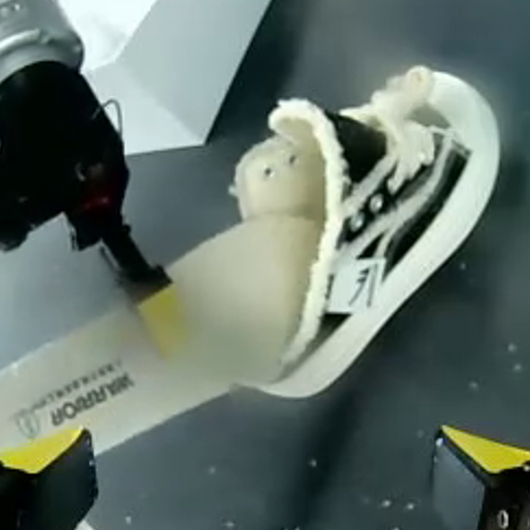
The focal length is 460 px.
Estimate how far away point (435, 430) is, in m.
0.256
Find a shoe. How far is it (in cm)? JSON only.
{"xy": [391, 173], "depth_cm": 24.8}
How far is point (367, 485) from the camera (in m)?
0.263
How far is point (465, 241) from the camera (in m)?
0.293
